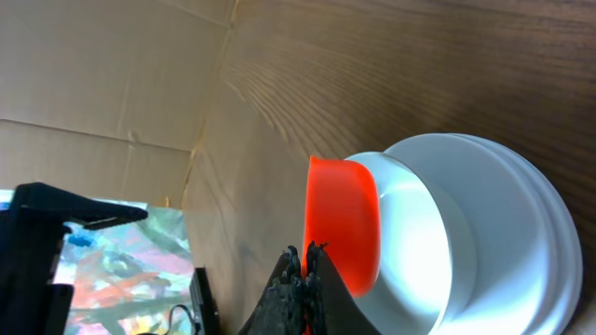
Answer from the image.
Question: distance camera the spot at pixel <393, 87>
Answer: 29.2 centimetres

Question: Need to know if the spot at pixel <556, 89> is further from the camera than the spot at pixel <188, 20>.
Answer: No

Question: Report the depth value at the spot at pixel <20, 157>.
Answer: 76.0 centimetres

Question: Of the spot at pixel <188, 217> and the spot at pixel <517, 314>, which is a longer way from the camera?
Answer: The spot at pixel <188, 217>

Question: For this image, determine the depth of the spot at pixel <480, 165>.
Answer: 17.4 centimetres

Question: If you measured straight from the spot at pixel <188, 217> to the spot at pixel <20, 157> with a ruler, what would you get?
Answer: 43.9 centimetres

